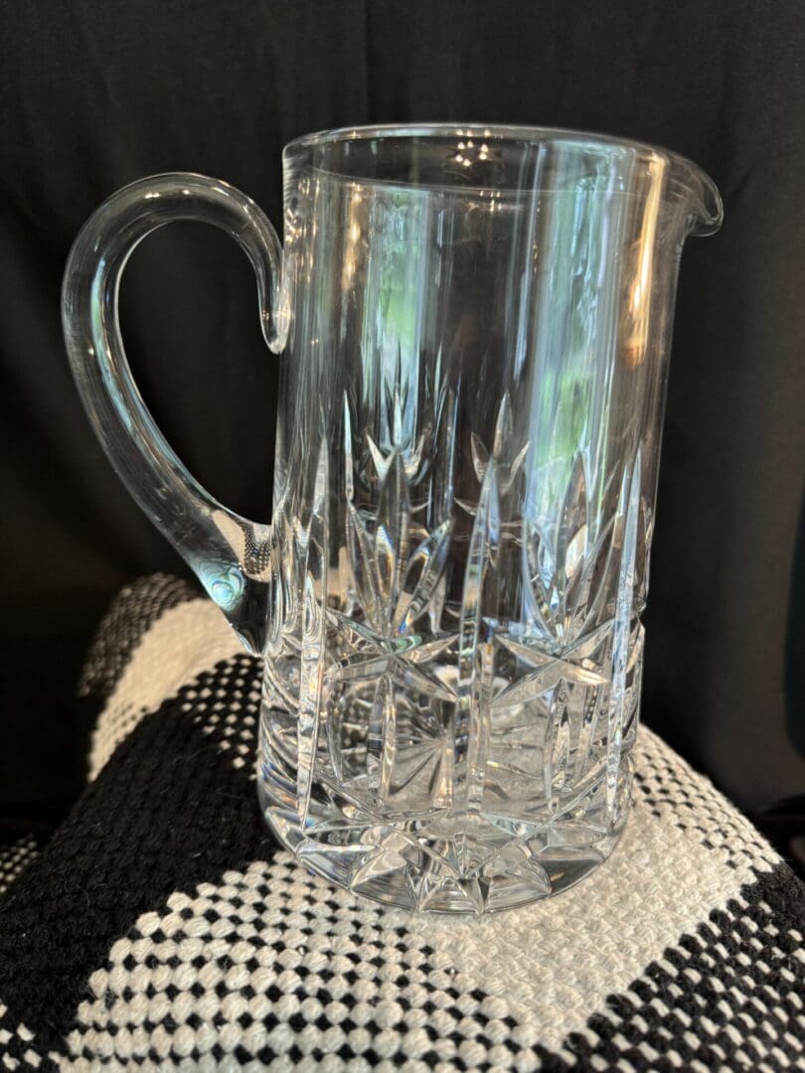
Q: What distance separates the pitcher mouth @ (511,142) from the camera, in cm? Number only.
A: 37.7
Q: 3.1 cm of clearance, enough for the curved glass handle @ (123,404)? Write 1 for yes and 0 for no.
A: 0
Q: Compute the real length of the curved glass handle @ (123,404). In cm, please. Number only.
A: 15.0
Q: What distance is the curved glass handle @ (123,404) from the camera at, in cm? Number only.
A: 43.8
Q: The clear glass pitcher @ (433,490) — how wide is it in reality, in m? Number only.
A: 0.154
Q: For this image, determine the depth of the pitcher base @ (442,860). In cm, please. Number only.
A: 41.5
